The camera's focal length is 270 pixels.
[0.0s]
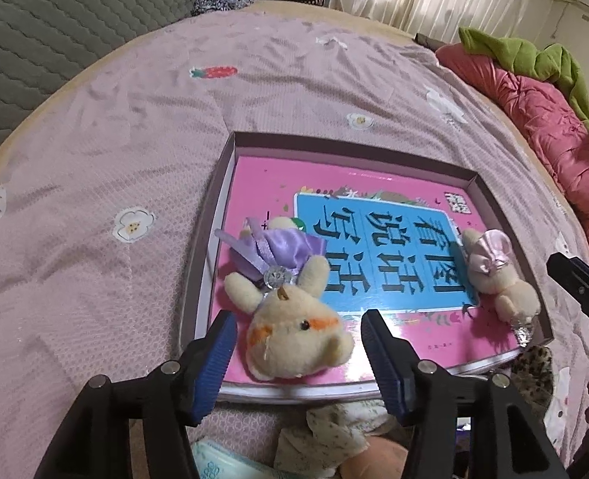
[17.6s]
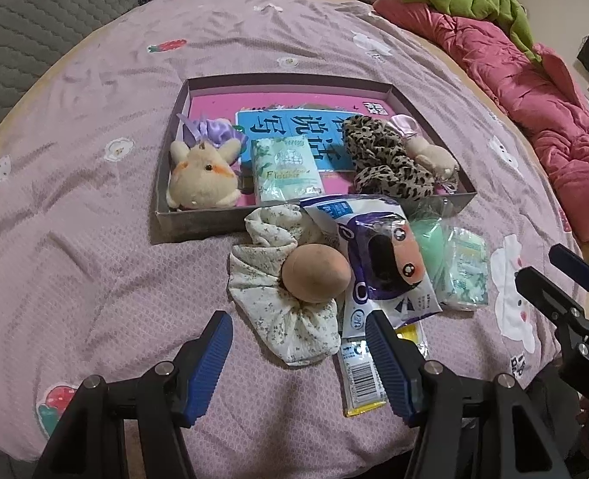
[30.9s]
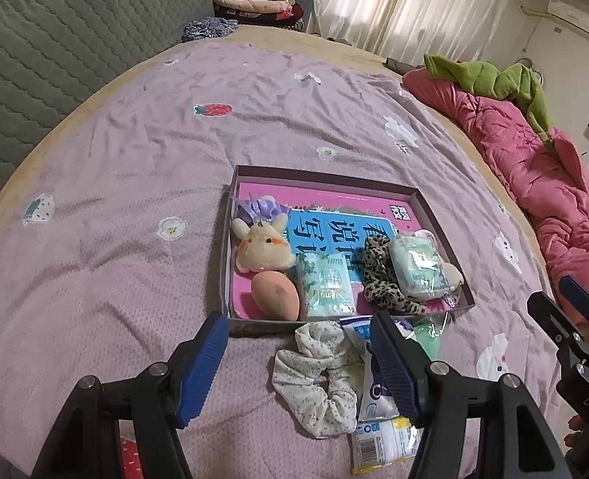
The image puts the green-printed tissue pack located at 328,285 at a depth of 25.8 centimeters.
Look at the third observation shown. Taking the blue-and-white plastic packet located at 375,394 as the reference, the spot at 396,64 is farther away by 94.0 centimeters.
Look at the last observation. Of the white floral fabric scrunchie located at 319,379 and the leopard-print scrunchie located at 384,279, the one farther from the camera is the leopard-print scrunchie.
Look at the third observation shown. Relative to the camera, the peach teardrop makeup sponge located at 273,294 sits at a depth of 23.0 centimeters.
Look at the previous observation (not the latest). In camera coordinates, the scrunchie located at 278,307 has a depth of 17.2 centimeters.
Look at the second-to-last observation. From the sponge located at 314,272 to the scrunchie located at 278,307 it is 3.6 centimeters.
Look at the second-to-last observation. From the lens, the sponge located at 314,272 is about 15.9 centimeters away.
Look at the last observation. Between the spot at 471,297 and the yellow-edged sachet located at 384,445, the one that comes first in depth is the yellow-edged sachet located at 384,445.
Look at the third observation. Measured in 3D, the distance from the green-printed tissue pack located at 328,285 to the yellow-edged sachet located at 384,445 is 17.4 centimeters.
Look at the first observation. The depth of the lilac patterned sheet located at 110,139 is 23.5 centimeters.
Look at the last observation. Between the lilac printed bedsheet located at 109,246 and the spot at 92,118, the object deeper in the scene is the spot at 92,118.
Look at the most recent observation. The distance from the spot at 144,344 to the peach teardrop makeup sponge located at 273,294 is 13.1 centimeters.
